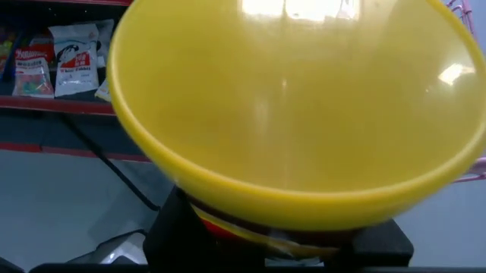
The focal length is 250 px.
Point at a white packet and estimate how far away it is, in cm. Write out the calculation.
Location: (74, 37)
Opposite edges: (73, 25), (79, 92)
Span in pixels = √((79 - 73)² + (92 - 25)²) = 67 px
Real span ≈ 21.2 cm
Distance from the camera = focal length · real span / span in pixels = 250 · 21.2 / 67 = 79.1 cm
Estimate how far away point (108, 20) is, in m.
0.814
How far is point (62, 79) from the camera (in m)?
0.747
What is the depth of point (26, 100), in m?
0.758
